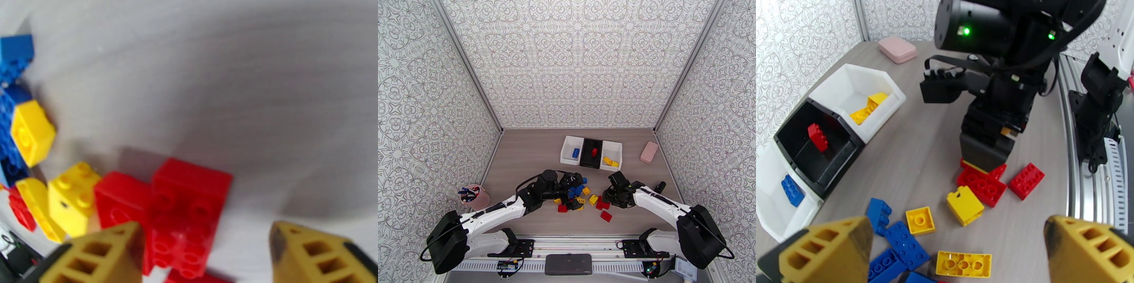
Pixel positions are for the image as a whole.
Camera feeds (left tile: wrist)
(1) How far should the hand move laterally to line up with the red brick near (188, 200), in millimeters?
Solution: 11 mm left
